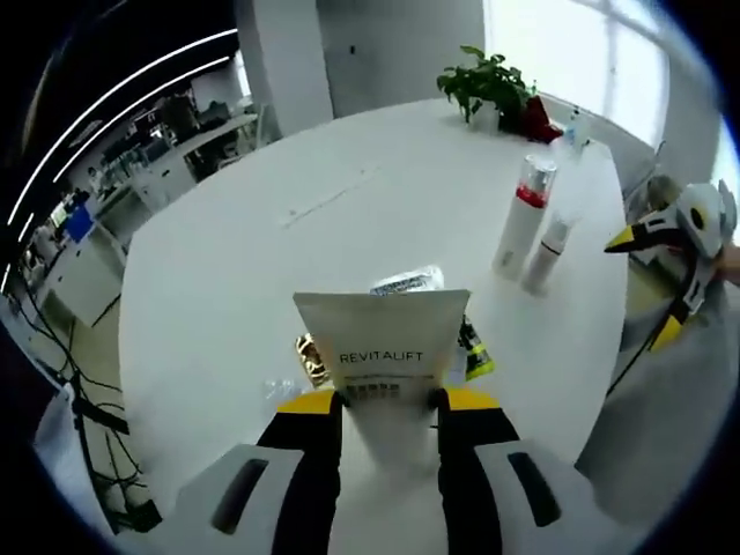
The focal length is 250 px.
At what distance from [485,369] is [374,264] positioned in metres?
0.205

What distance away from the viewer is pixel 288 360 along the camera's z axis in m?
0.265

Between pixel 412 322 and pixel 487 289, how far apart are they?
259 mm

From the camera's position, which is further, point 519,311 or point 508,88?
point 508,88

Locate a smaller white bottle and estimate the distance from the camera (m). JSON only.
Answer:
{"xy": [547, 252], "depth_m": 0.235}

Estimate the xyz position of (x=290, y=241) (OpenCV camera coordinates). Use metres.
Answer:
(-0.145, -0.062, 0.401)

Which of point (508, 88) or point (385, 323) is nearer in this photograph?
point (385, 323)

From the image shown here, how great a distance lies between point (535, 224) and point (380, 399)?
0.256 meters

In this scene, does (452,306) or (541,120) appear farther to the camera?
(541,120)

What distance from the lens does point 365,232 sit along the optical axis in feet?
1.294

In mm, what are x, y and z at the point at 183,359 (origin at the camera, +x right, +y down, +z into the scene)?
(-284, 120, 265)

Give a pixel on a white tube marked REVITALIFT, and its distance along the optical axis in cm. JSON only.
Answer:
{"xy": [382, 335], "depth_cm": 8.7}

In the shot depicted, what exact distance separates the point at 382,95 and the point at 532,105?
2528mm

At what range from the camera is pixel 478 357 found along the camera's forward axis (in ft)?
0.804

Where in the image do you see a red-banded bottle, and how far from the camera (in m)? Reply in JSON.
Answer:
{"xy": [523, 214], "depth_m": 0.235}

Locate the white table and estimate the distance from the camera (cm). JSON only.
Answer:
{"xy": [231, 266], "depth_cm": 37.6}

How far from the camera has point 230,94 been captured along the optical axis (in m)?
3.276

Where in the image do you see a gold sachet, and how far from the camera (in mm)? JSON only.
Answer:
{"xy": [312, 359], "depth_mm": 263}

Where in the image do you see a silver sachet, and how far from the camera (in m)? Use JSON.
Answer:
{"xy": [407, 281], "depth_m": 0.323}

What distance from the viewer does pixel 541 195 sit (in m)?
0.215

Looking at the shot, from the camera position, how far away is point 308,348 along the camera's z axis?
0.272 meters

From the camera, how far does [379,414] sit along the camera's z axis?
4.08 inches

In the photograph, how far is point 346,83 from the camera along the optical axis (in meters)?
2.613
